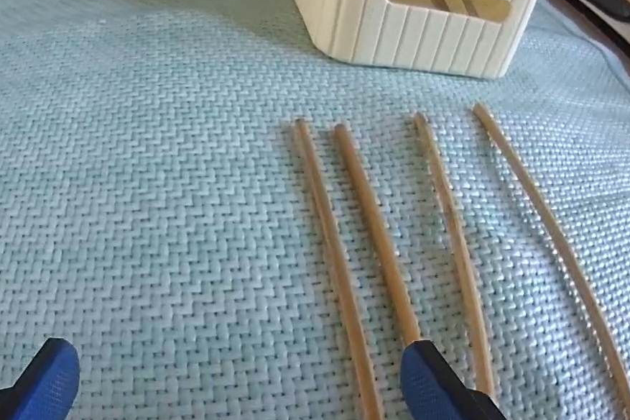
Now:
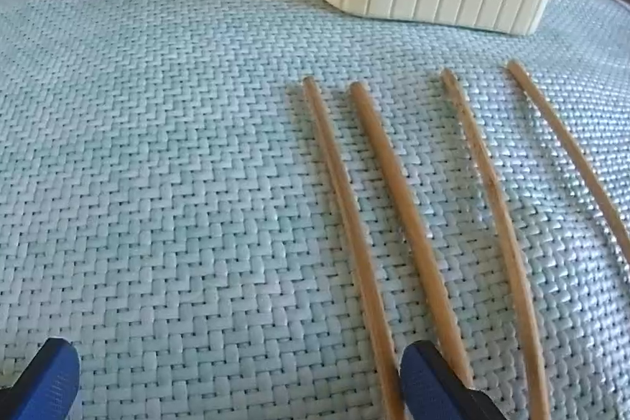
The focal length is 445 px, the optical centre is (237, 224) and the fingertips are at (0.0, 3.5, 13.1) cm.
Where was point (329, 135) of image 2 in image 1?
[316, 169]
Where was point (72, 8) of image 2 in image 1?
[90, 42]
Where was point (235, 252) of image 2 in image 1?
[237, 263]
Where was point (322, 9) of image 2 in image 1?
[312, 55]
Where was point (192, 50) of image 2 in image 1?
[199, 90]
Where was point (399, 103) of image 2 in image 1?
[376, 142]
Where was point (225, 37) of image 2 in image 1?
[228, 78]
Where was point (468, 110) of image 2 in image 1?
[435, 149]
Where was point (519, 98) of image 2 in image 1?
[482, 138]
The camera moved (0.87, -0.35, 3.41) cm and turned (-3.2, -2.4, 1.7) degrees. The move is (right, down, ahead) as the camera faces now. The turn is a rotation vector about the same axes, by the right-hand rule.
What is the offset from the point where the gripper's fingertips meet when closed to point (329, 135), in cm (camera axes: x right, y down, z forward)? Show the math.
Match in image 1: (316, 169)
Lens distortion: small
Corrected for the turn = (316, 169) rotated by (3.2, 2.4, -1.7) degrees = (334, 140)
Parallax in x = 334 - 329 = 5 px, too small to triangulate
Depth by eye ≈ 17.1 cm
Right of the camera ≈ 3.7 cm
Down from the camera ≈ -3.5 cm
Offset = (right, down, depth) - fingertips = (3.7, -3.5, 17.1) - (0.0, 3.5, 13.1) = (3.7, -7.0, 4.0) cm
Between the fingers? no
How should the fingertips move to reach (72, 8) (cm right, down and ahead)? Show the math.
Match in image 1: (90, 42)
Lens distortion: too large to triangulate
Depth by eye ≈ 24.2 cm
Right of the camera ≈ -10.3 cm
Down from the camera ≈ -13.5 cm
Offset = (right, down, depth) - fingertips = (-10.3, -13.5, 24.2) - (0.0, 3.5, 13.1) = (-10.3, -17.0, 11.1) cm
Between the fingers? no
